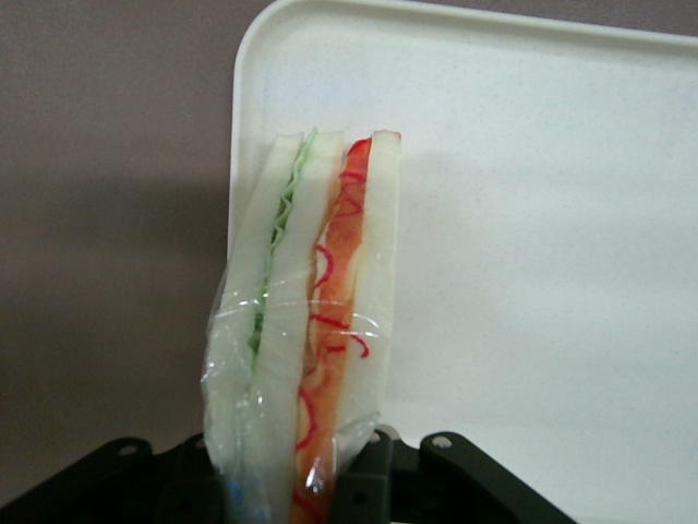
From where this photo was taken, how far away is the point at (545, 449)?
The depth is 0.234 meters.
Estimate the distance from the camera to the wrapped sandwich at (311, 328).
Looks like 0.114 meters.
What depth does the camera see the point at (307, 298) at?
Maybe 0.118 meters.
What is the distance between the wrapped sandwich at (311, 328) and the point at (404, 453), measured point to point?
~0.042 meters
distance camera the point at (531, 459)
It's roughly 0.236 meters from the lens.
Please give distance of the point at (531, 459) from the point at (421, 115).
I get 0.195 meters.
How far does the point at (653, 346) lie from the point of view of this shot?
I'd say 0.216 meters.
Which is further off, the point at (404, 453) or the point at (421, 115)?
The point at (421, 115).
